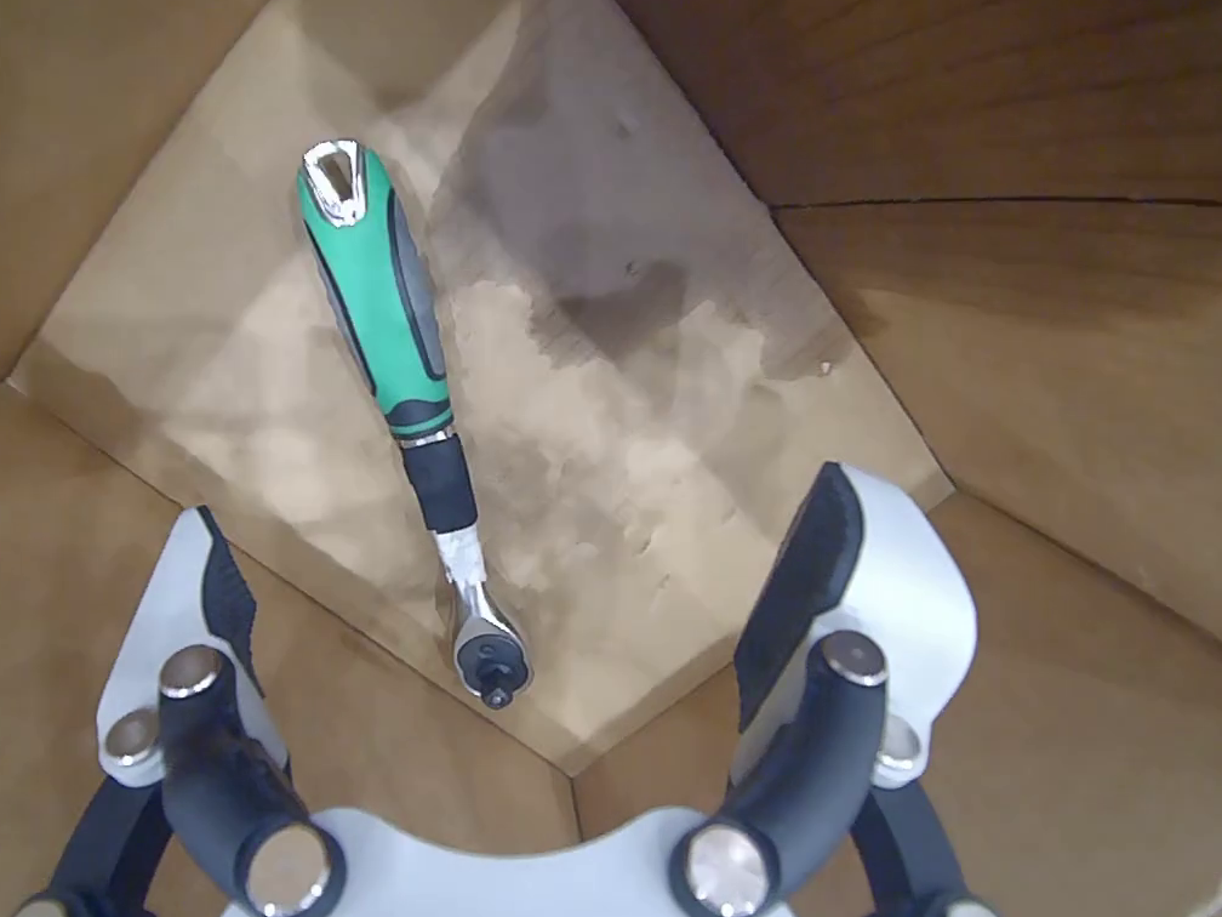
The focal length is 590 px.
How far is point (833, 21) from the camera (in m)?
0.100
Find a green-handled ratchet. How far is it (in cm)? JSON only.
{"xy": [352, 211], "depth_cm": 15.7}
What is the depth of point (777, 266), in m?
0.195
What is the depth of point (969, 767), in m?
0.173
